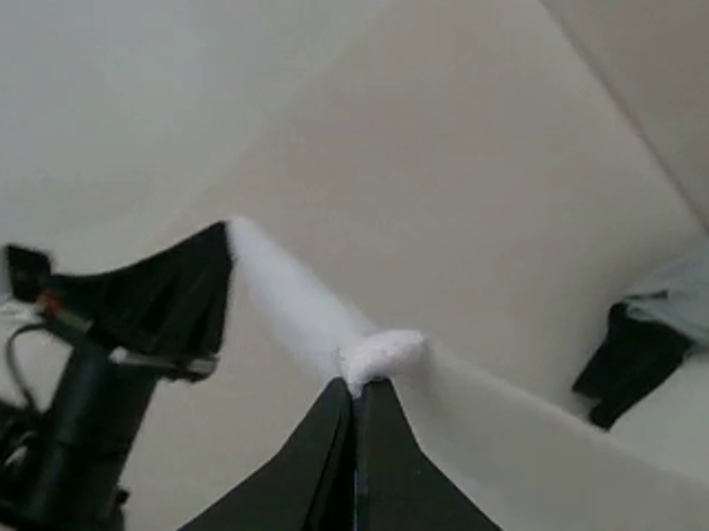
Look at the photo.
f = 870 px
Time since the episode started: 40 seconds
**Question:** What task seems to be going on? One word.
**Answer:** Folding

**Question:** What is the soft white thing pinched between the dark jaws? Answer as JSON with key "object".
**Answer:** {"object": "cloth"}

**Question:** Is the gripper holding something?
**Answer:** Yes, the gripper is holding something.

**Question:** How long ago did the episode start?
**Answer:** The episode started 40 seconds ago.

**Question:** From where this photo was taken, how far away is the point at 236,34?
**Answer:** Close to 102.4cm.

